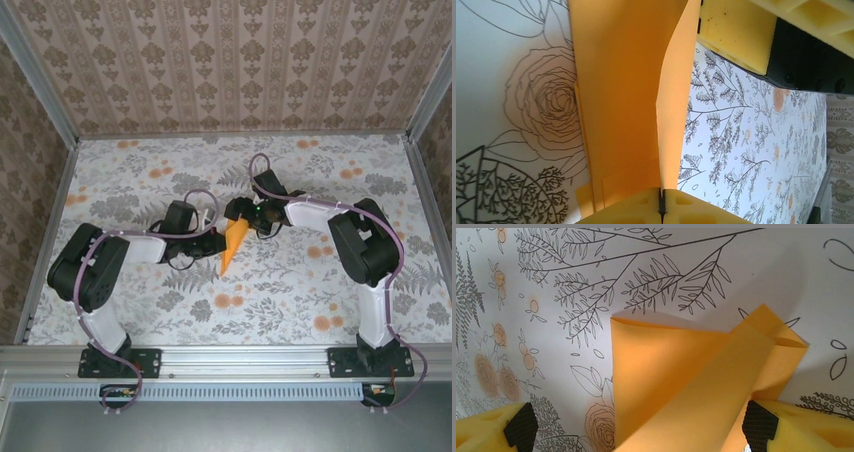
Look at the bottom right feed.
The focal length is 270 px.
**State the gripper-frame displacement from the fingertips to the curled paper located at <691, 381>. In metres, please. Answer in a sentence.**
The move that takes the tool tip to the curled paper located at <691, 381>, in its own frame, is 0.016 m right, 0.013 m up and 0.001 m forward.

